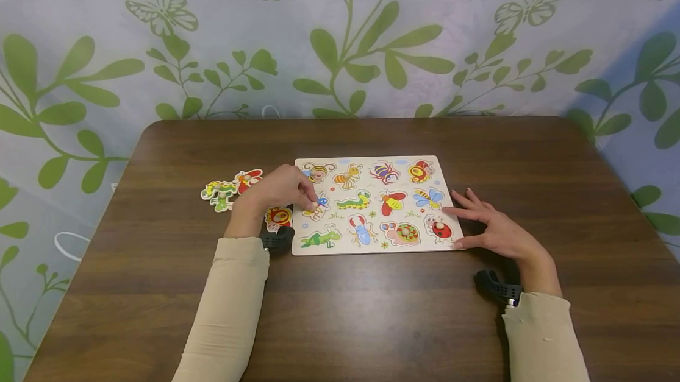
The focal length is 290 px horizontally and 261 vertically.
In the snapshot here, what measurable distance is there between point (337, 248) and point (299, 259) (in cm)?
6.7

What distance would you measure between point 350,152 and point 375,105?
0.147 m

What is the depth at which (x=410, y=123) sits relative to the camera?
2.236 ft

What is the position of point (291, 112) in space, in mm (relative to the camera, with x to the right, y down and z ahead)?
(-116, -209, 675)

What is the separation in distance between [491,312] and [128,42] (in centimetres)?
78.7

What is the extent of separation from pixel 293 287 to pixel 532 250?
36.4 cm

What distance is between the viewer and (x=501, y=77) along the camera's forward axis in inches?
24.14

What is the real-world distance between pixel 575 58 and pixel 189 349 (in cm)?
82.7

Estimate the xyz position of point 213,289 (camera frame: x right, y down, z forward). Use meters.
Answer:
(-0.172, 0.147, 0.385)

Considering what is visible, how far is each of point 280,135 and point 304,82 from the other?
0.445ft

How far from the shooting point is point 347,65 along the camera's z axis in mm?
544

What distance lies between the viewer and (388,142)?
0.632m

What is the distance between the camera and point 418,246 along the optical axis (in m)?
0.499

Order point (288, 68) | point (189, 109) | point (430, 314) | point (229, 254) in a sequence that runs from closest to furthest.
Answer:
point (229, 254), point (430, 314), point (288, 68), point (189, 109)

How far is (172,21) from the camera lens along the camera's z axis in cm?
47.0

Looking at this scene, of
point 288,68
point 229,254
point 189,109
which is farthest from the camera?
point 189,109

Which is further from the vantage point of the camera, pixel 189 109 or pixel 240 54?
pixel 189 109

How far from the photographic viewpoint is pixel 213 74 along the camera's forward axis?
576 millimetres

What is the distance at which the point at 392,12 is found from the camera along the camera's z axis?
466 millimetres

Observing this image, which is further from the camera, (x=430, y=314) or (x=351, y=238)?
(x=351, y=238)

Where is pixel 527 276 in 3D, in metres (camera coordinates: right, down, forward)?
(0.269, 0.135, 0.426)

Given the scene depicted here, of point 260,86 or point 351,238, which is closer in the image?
point 351,238

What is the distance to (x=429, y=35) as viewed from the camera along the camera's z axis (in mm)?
487
